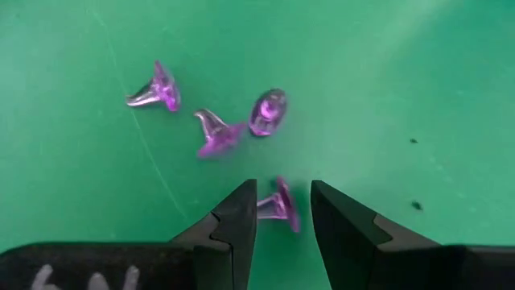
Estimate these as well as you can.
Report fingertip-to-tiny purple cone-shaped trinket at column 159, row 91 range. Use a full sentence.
The straight-line distance between the gripper tips and the tiny purple cone-shaped trinket at column 159, row 91 is 0.072 m.
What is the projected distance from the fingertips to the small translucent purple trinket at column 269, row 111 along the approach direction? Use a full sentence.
The approach depth from the fingertips to the small translucent purple trinket at column 269, row 111 is about 0.025 m.
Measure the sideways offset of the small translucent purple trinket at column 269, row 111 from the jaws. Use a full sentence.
The TCP must translate sideways to align with the small translucent purple trinket at column 269, row 111, by 0.006 m left.
